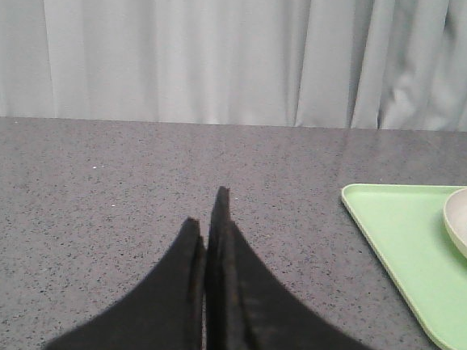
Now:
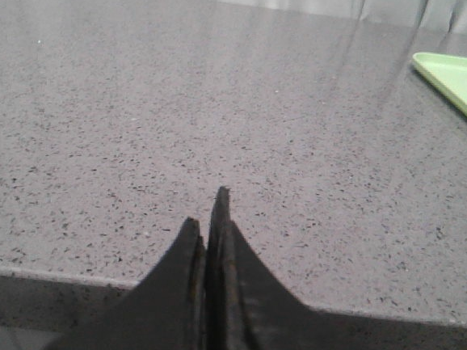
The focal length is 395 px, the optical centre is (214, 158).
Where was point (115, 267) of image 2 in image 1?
out of view
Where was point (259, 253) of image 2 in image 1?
out of view
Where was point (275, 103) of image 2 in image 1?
hidden
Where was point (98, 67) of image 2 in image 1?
[34, 273]
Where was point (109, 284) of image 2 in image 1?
out of view
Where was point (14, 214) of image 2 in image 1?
out of view
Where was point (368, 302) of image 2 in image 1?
out of view
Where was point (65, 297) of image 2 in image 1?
out of view
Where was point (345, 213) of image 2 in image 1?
out of view
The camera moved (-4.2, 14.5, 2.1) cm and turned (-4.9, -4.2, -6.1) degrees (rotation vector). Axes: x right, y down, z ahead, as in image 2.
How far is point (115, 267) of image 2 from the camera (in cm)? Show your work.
In image 1: out of view, so can't triangulate
Depth by eye ≈ 17.7 cm
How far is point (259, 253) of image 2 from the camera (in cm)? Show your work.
In image 1: out of view, so can't triangulate
Depth by eye ≈ 19.4 cm
